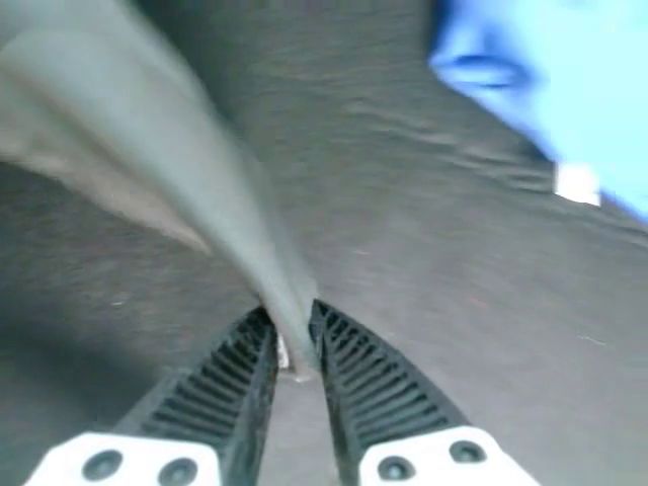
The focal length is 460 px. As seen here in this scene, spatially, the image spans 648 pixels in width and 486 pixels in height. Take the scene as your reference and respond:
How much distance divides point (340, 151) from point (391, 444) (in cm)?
18.0

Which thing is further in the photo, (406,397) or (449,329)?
(449,329)

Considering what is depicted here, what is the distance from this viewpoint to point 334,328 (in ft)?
0.386

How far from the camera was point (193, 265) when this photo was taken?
9.35 inches

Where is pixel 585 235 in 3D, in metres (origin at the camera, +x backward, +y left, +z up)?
(-0.267, -0.154, 0.001)

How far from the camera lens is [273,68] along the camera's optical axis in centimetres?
22.8

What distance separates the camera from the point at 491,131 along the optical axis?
9.80 inches

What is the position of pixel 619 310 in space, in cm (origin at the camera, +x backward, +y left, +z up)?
(-27.8, -18.1, -4.4)

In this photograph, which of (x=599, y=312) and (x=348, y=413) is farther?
(x=599, y=312)

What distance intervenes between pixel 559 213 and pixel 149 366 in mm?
240

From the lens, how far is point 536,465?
286 millimetres

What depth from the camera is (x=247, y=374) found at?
0.332 feet

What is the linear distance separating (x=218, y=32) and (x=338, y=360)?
0.180 meters

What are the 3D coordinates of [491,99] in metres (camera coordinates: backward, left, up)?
(-0.244, -0.091, 0.073)

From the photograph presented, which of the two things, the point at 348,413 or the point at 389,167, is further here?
the point at 389,167

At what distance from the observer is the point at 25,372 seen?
23.2cm

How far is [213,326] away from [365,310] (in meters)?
0.082

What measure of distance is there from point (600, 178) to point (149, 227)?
0.240m

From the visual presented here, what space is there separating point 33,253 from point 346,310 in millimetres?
160

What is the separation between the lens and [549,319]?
272 millimetres

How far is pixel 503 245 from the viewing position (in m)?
0.261
